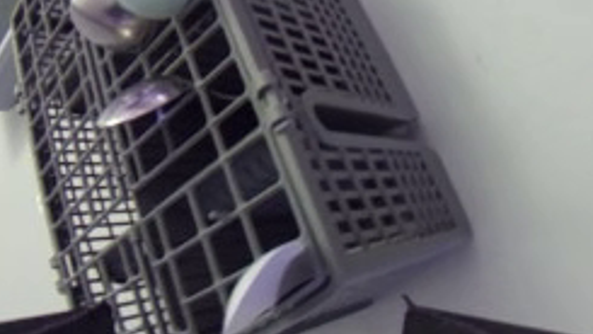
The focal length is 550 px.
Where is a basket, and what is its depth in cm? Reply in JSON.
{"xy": [284, 158], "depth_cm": 15.7}
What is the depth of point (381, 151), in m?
0.205
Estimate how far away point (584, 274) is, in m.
0.201
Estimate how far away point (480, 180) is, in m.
0.234
